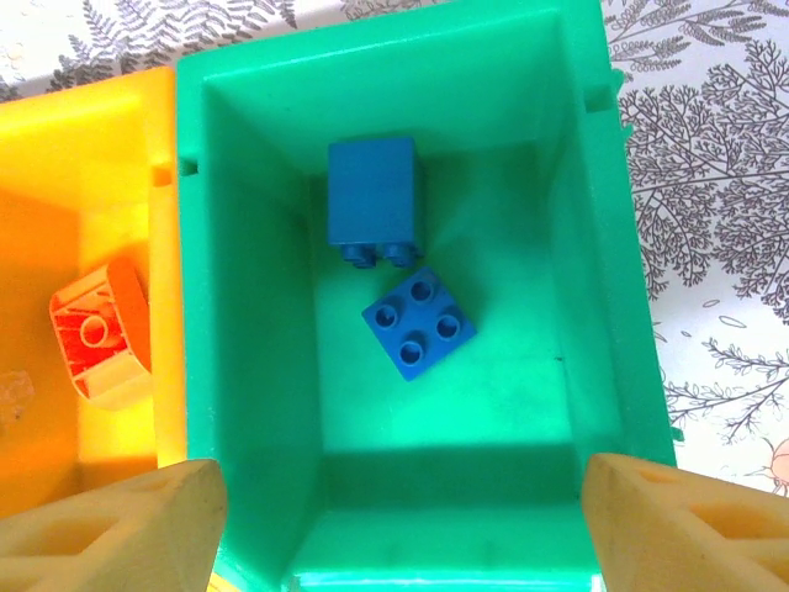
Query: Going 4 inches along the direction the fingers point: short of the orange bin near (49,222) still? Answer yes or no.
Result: yes
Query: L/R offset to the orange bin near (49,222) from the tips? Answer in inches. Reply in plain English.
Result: 6.3 inches left to line up with the orange bin near (49,222).
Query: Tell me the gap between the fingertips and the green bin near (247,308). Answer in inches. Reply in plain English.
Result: About 3.1 inches.
